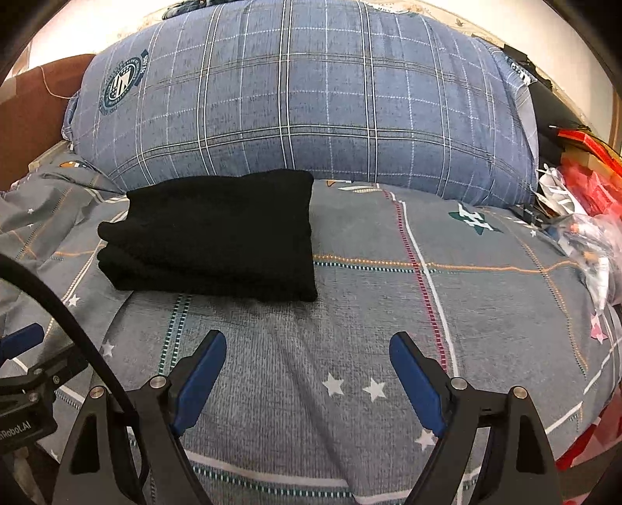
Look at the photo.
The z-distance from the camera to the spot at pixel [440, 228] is 29.0 centimetres.
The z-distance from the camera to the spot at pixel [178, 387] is 6.6 centimetres.
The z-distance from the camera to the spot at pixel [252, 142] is 38.8 centimetres.
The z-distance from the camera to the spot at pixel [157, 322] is 17.7 centimetres.
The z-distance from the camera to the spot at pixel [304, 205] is 21.5 centimetres.
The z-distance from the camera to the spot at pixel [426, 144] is 37.6 centimetres.
